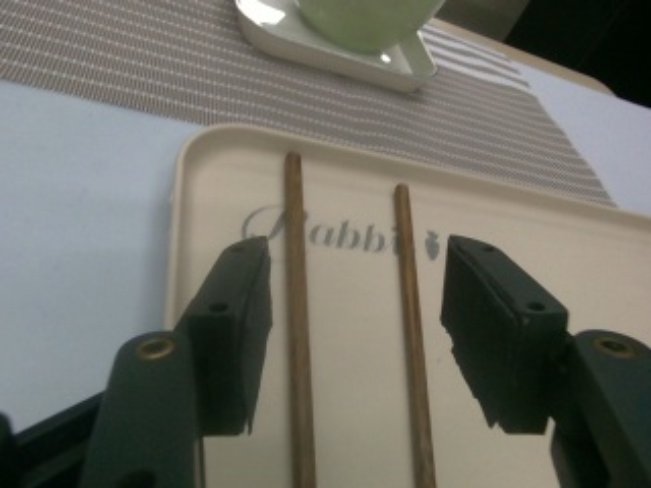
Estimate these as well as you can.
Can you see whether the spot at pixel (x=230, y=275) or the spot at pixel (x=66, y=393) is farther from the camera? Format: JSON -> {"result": "spot at pixel (x=66, y=393)"}
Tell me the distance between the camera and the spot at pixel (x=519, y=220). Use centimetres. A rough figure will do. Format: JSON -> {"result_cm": 27}
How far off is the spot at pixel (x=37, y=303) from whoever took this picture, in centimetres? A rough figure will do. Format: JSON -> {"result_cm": 13}
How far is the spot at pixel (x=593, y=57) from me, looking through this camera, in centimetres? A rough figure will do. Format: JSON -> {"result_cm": 133}
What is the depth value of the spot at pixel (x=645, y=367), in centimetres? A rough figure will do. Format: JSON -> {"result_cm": 6}
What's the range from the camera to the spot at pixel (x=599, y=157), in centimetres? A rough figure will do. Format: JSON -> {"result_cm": 39}
